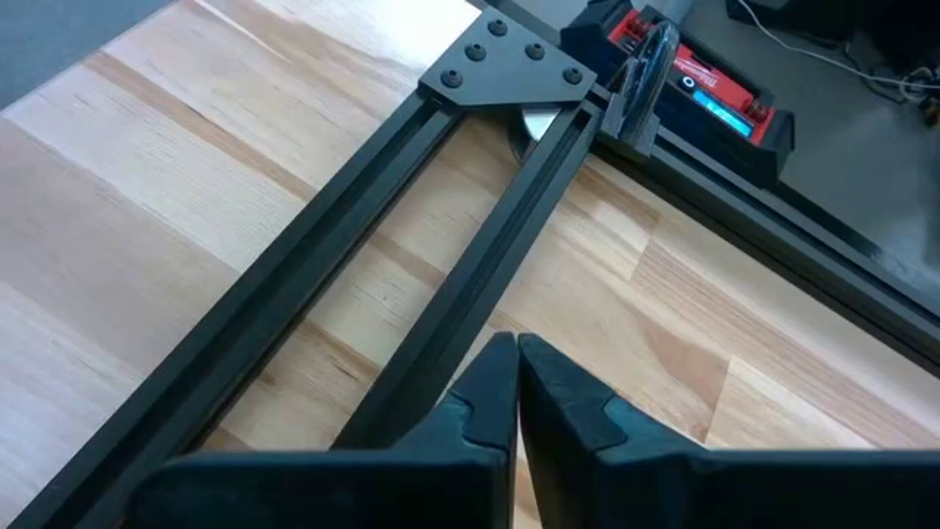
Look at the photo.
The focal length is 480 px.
- the black corner plate at x=511, y=62 camera range: 21 cm.
